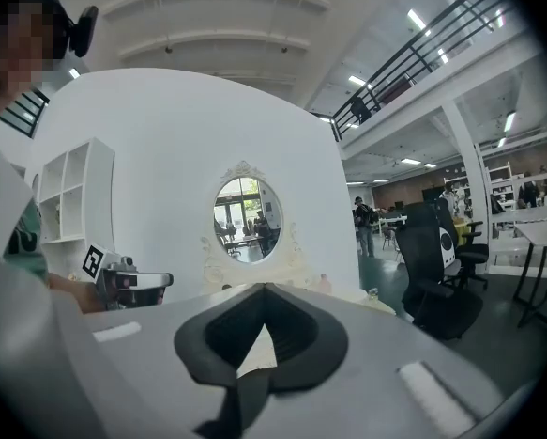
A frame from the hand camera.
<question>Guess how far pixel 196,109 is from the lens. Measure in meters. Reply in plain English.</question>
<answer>Close to 0.768 m.</answer>
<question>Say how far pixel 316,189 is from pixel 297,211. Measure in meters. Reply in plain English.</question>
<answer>That's roughly 0.248 m.</answer>
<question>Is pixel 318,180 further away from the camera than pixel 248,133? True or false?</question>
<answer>True</answer>
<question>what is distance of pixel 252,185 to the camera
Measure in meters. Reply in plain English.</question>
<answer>I'd estimate 0.905 m.</answer>
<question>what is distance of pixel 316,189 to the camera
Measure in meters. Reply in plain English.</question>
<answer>1.049 m, roughly.</answer>
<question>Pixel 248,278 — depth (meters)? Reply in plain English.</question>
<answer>Close to 0.838 m.</answer>
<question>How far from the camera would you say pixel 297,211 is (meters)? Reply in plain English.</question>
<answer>The depth is 0.980 m.</answer>
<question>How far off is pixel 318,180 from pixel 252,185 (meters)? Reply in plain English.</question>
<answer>Straight line: 0.520 m.</answer>
